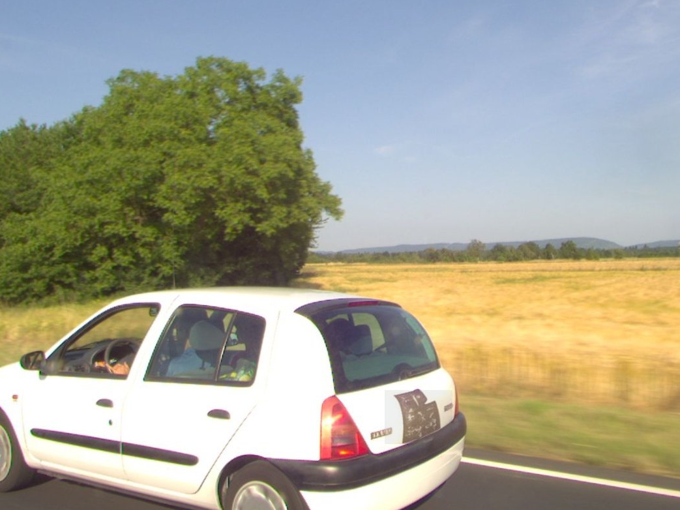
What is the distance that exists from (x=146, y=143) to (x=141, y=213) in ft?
15.9

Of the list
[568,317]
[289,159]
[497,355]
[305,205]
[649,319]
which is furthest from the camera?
[305,205]

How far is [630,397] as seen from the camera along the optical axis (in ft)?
27.1

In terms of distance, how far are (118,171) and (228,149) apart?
4.58m

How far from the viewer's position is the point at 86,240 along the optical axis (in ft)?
89.6

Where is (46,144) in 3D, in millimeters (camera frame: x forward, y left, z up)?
(36024, 15972, 5787)

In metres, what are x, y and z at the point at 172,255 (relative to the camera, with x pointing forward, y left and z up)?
(29.06, 7.44, -0.02)

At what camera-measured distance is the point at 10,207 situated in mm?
32560

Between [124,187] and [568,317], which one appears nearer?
[568,317]

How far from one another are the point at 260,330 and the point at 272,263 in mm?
35409

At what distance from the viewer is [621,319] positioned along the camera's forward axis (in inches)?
674

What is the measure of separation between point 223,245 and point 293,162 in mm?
7672

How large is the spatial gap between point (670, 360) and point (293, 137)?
22953 millimetres

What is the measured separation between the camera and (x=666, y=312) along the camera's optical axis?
19068mm

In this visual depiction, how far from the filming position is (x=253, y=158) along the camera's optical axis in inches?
1015

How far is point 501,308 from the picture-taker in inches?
857

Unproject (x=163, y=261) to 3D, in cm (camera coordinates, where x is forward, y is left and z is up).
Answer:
(2922, 789, -29)

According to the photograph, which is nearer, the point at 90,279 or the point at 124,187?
the point at 124,187

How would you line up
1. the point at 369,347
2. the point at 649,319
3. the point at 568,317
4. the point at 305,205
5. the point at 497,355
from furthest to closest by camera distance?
the point at 305,205 > the point at 568,317 > the point at 649,319 > the point at 497,355 > the point at 369,347

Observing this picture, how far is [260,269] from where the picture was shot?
37.7m

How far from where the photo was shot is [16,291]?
2889 centimetres

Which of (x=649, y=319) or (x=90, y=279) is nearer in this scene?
(x=649, y=319)

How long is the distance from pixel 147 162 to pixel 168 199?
5.57ft
